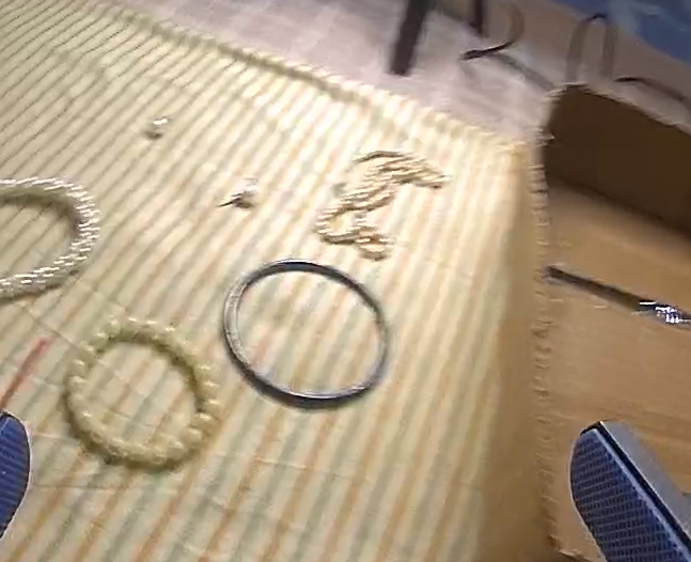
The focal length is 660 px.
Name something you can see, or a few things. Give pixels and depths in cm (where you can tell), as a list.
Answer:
- black bangle (307,330)
- open cardboard box (664,334): 32.4 cm
- cream bead bracelet (146,392)
- small gold chain (374,194)

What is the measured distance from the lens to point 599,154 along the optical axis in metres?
0.361

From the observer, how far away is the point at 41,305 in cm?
25.1

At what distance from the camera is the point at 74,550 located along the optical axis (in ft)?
0.654

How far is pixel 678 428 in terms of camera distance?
288 millimetres

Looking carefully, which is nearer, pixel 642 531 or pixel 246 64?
pixel 642 531

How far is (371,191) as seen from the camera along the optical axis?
338 millimetres

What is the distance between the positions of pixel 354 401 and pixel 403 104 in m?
0.199

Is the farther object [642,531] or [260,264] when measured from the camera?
[260,264]

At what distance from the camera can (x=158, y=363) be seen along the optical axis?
0.826 feet

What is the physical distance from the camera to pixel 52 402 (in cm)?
22.9

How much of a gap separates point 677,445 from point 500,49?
0.326 m

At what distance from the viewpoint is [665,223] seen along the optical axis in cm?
38.1

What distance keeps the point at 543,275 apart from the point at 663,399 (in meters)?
0.119

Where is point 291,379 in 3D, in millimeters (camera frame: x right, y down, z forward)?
(-22, 40, 262)

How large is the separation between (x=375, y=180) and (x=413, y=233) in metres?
0.038

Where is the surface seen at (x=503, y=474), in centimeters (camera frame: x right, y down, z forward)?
(5.8, 7.1, 22.8)

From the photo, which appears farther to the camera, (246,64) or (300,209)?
(246,64)
